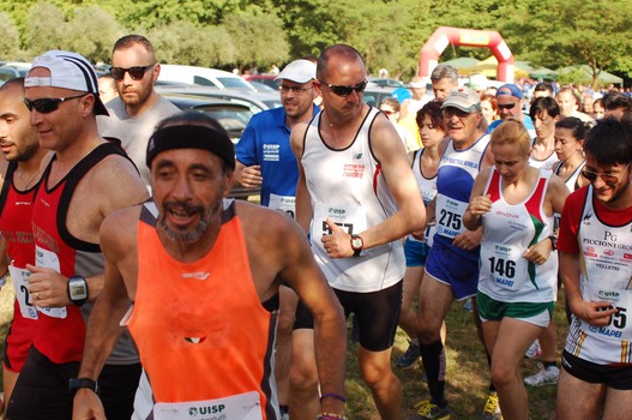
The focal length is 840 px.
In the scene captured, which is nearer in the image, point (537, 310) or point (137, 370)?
point (137, 370)

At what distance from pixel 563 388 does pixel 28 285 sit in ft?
8.39

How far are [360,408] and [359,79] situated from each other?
2.46 meters

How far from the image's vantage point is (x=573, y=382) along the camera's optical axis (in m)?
4.06

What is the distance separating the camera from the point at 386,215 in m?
4.69

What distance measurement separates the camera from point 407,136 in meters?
10.8

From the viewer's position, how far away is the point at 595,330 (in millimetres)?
4006

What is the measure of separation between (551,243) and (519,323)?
536 mm

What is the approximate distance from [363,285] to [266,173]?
140cm

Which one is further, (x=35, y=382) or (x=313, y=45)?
(x=313, y=45)

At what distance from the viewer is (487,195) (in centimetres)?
522

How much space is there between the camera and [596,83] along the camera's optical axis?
39.8m

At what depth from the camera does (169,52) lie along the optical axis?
42863mm

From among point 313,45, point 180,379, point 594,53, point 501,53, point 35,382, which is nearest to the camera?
point 180,379

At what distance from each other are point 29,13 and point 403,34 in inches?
924

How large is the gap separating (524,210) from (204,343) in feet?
9.78

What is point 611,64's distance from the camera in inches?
1814

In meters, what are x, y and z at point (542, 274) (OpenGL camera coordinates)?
(1.37, -0.39, -5.09)

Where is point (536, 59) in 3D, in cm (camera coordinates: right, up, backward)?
(1212, 826, -4626)

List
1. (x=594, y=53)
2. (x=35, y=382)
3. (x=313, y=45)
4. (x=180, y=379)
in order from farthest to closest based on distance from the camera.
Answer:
(x=313, y=45) → (x=594, y=53) → (x=35, y=382) → (x=180, y=379)

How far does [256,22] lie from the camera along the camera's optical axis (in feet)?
156

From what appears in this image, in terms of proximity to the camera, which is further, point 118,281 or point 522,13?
point 522,13

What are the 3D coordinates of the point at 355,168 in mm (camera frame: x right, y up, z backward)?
(218, 228, -4639)
